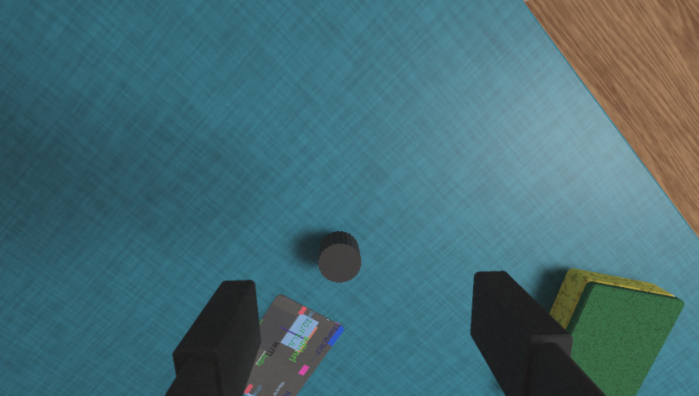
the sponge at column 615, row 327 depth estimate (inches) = 9.1
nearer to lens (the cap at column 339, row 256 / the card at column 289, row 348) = cap
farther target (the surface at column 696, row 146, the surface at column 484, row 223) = surface at column 696, row 146
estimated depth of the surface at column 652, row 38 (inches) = 38.9
